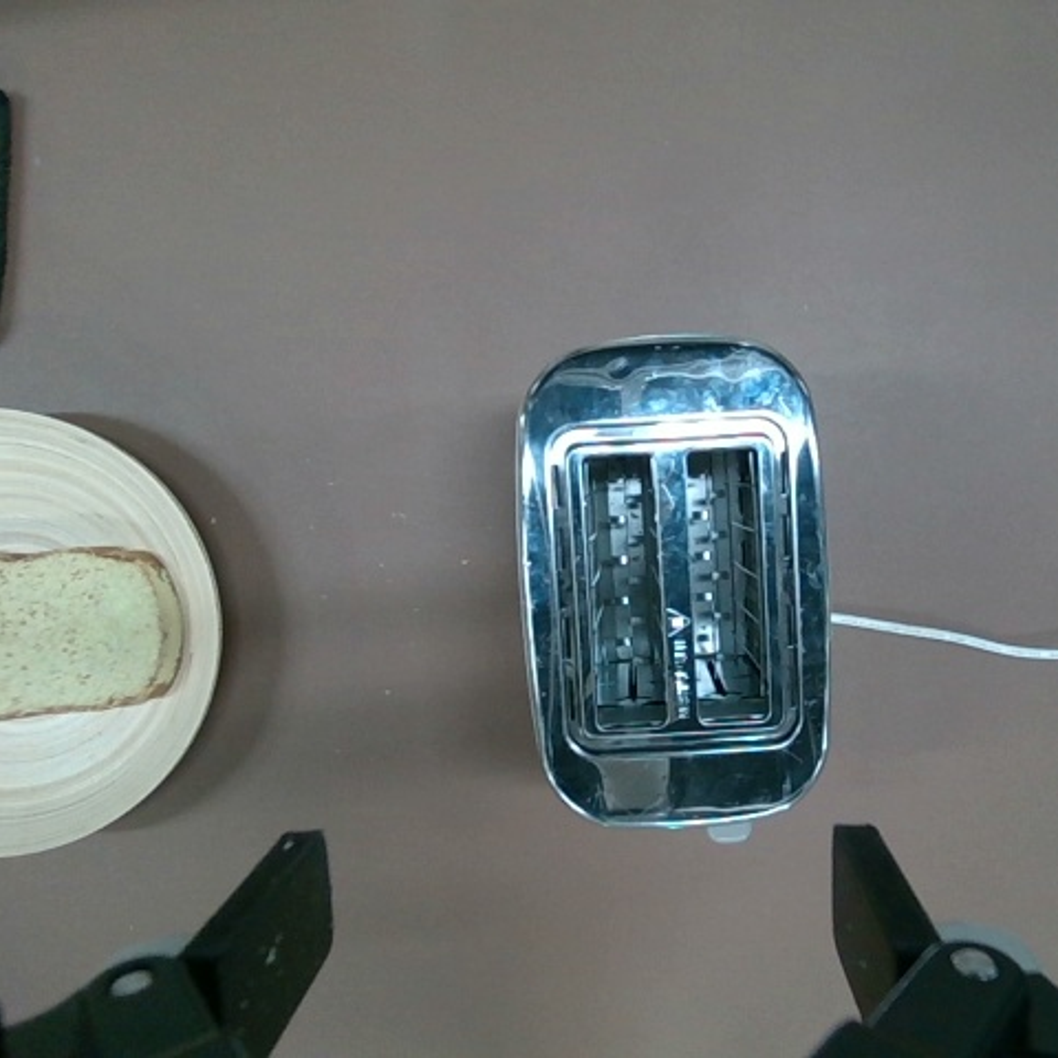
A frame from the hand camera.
object length the toaster	24.9 cm.
the toaster est. width	15.6 cm.
more distant: the plate or the toaster	The plate.
